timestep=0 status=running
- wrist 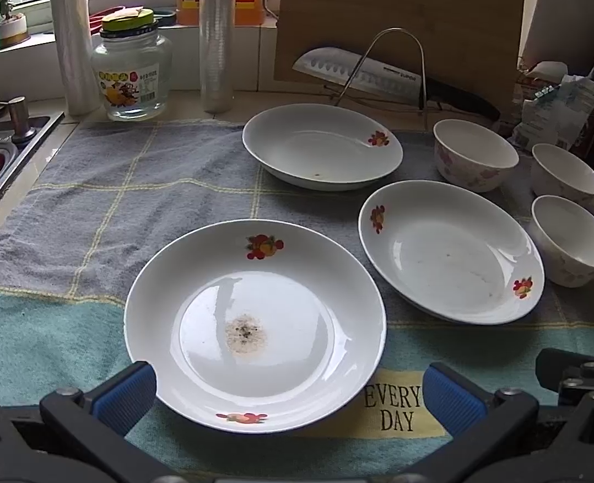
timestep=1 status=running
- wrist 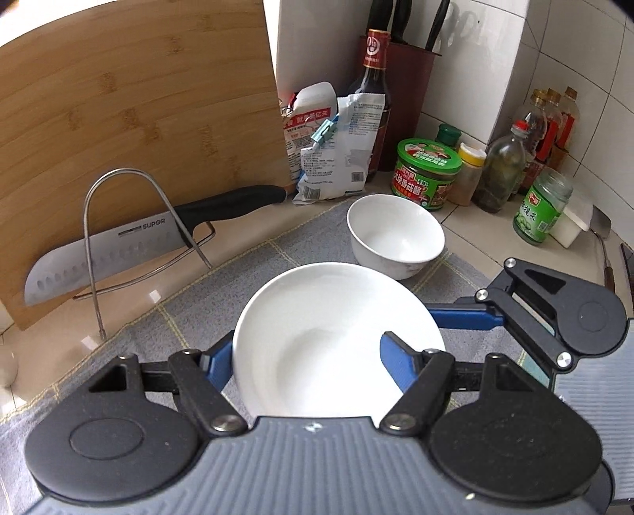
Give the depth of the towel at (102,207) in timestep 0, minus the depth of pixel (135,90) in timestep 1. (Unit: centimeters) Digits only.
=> 19.9
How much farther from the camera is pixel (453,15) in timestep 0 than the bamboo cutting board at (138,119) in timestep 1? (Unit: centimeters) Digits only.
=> 28.0
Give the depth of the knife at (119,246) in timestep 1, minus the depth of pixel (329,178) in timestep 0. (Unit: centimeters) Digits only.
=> -21.7
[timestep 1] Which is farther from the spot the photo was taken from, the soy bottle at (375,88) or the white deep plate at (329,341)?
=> soy bottle
